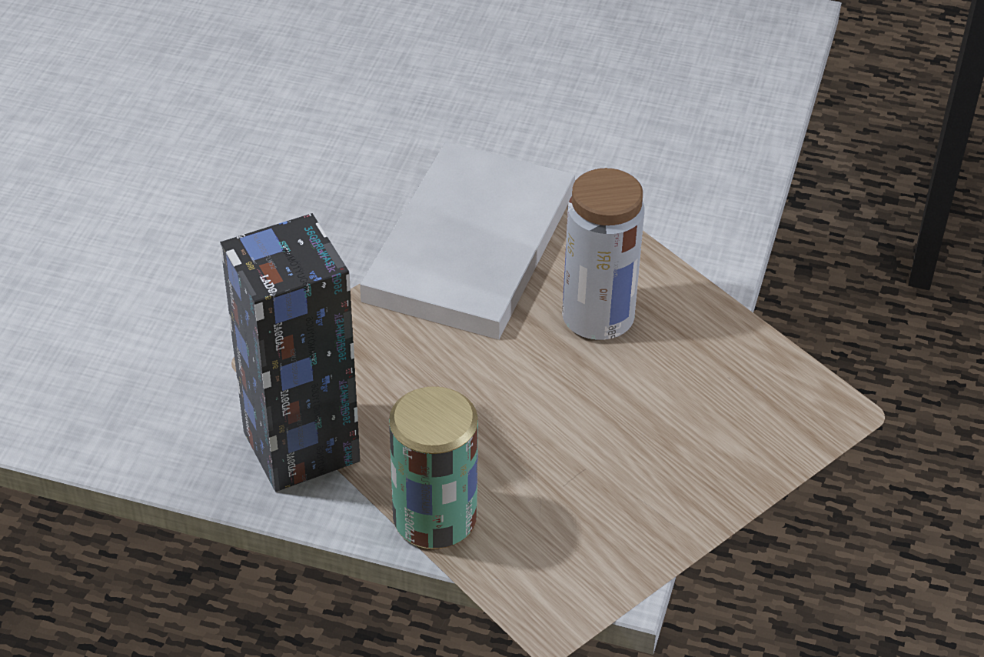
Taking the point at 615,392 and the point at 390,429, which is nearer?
the point at 390,429

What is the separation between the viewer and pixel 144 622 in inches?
99.17

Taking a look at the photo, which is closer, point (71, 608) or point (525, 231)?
point (525, 231)

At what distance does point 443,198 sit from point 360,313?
0.480ft

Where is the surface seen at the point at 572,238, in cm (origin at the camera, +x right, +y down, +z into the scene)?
(6.6, -7.4, 154.3)

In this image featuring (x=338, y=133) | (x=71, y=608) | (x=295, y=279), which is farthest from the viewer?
(x=71, y=608)

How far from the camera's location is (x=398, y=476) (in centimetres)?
140.6

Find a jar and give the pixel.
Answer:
(603,253)

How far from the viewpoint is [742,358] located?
1.600 m

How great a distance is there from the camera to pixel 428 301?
1.610 meters

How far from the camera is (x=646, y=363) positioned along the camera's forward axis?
1594mm

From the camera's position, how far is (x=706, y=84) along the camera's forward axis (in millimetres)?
1863

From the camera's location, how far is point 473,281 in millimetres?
1628

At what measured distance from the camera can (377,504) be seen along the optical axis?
1.483 m

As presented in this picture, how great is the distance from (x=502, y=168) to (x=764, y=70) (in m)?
0.321

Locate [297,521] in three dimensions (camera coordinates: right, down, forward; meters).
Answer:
(-0.153, 0.151, 1.471)

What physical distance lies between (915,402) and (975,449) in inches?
4.67

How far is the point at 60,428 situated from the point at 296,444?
0.703ft
